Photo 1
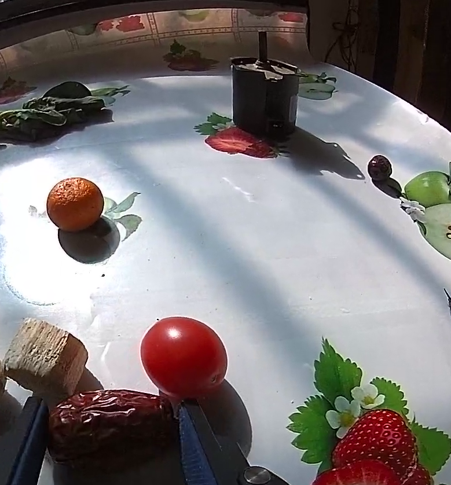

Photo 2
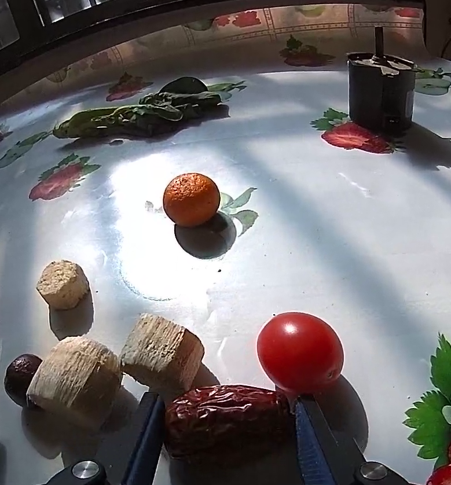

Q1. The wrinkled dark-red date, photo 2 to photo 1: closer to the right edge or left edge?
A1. left edge

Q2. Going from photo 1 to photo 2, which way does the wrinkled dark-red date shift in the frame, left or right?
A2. right

